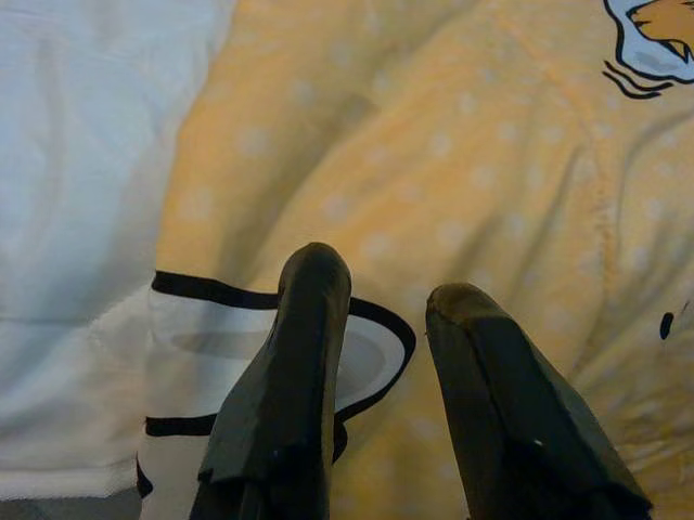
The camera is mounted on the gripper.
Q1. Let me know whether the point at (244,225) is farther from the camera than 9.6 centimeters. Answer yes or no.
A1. Yes

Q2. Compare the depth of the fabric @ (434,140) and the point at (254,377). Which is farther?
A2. The fabric @ (434,140)

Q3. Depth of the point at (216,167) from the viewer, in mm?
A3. 146 millimeters

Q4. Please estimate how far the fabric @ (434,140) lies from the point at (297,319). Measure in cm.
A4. 12.3 centimeters

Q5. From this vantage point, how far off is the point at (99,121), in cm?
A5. 18.6 centimeters

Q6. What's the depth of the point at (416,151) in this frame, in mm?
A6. 169 millimeters

